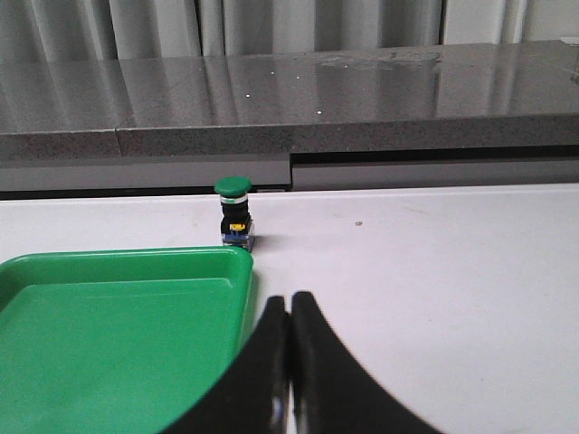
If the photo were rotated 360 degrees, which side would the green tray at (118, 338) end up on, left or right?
left
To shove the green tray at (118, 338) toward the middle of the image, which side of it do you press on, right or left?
left
